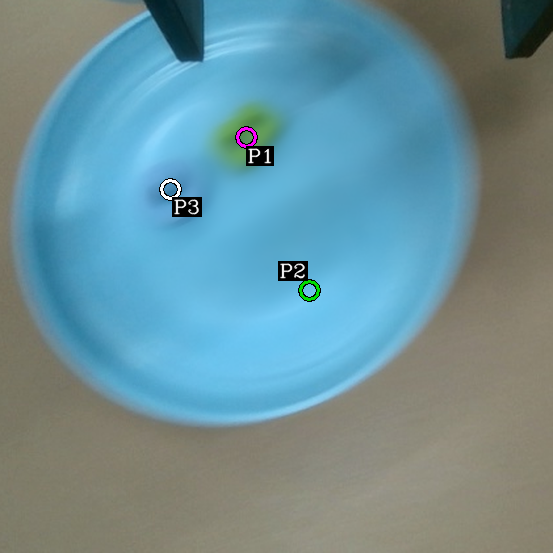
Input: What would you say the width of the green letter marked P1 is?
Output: Roughly 3.2 centimeters
